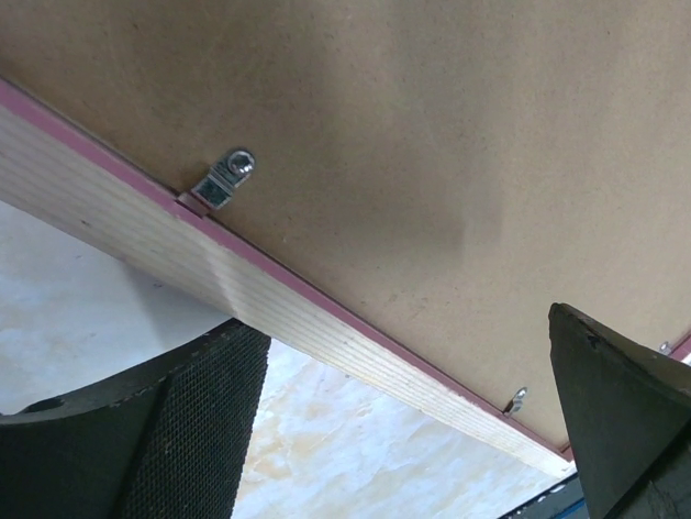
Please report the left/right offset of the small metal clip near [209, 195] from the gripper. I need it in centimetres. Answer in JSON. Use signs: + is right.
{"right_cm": -4.7}
